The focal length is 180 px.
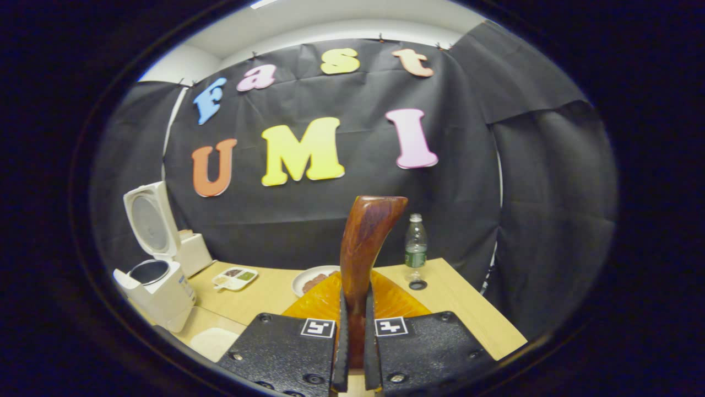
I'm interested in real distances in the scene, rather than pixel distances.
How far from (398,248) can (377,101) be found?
744 millimetres

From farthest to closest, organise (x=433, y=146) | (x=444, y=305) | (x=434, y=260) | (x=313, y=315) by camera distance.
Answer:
(x=433, y=146), (x=434, y=260), (x=444, y=305), (x=313, y=315)

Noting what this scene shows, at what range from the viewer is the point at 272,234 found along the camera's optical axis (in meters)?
0.709

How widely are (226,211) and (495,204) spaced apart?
50.57 inches

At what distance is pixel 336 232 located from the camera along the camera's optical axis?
70.9cm

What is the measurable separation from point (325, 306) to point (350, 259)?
3.9cm

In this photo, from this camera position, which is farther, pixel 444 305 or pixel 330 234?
pixel 330 234

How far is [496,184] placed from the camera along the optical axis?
642 millimetres

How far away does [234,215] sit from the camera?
26.46 inches

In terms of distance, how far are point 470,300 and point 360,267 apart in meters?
0.436

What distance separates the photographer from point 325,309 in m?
0.085

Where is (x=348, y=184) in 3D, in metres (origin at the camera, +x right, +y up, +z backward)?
(-0.018, 0.073, -0.700)

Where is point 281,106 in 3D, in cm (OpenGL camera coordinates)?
(-33.7, 50.7, -67.0)

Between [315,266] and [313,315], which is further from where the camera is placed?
[315,266]

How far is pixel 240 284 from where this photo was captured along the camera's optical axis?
451 mm

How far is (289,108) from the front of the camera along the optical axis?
0.677 metres

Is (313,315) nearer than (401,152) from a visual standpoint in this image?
Yes

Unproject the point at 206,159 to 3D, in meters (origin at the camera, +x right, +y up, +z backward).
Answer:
(-0.713, 0.230, -0.610)

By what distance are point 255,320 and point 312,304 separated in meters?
0.039

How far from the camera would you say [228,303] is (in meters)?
0.335

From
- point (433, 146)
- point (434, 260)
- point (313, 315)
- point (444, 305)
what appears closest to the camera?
point (313, 315)

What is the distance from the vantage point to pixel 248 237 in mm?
693

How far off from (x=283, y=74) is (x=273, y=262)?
108.8 cm
